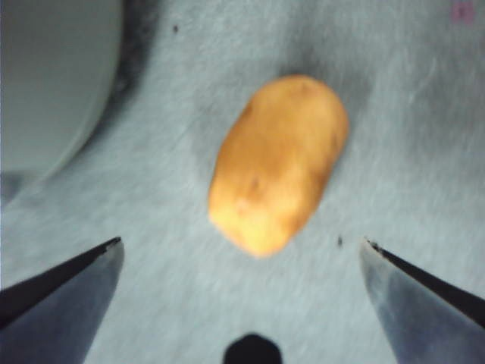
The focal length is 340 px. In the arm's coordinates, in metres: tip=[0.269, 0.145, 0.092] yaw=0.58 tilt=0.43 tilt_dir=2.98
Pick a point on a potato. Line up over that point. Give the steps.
Potato: at (280, 151)
Going straight down, the gripper lands at: (268, 230)
Error right in the image ≈ 0.004 m
Error up in the image ≈ 0.038 m
Image right, in the arm's axes = (cos(yaw), sin(yaw)) = (cos(0.58), sin(0.58)) = (0.836, 0.548)
Image up, in the arm's axes = (-sin(yaw), cos(yaw)) = (-0.548, 0.836)
Move = error right × image right + error up × image up = 0.004 × (0.836, 0.548) + 0.038 × (-0.548, 0.836) = (-0.017, 0.034) m
New position = tip + move = (0.269, 0.145) + (-0.017, 0.034) = (0.252, 0.179) m
Distance to move = √((-0.017)² + 0.034²) = 0.038 m
Already lined up (within 0.02 m)? 0.038 ≥ 0.02, so no
